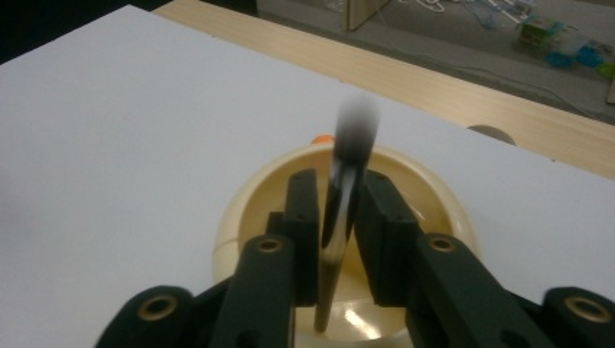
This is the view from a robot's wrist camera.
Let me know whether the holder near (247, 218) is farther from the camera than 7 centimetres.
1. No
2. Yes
2
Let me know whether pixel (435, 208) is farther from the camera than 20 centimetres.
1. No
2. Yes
1
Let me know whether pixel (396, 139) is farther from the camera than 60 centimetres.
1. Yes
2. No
2
